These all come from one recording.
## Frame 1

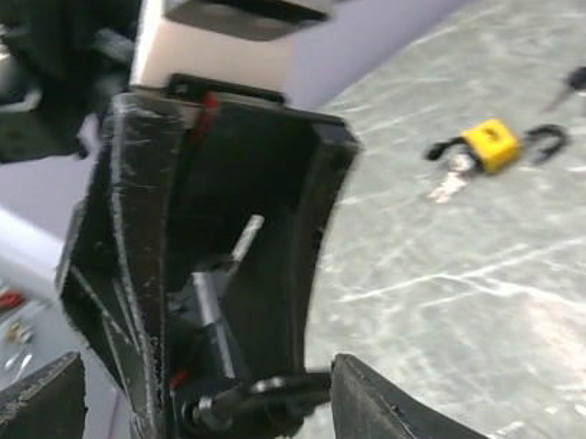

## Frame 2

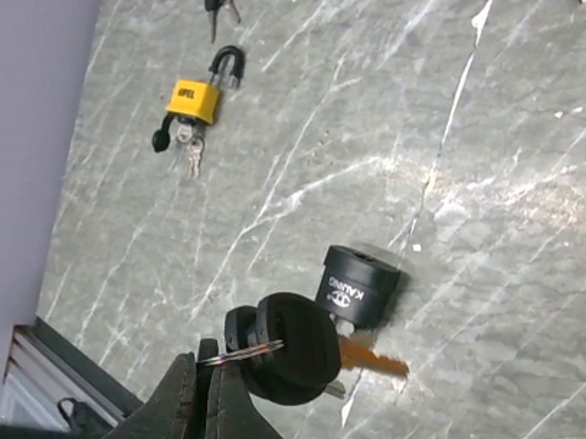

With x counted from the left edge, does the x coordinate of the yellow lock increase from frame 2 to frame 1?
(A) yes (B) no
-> A
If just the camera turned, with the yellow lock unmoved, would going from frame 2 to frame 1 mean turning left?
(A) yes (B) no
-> A
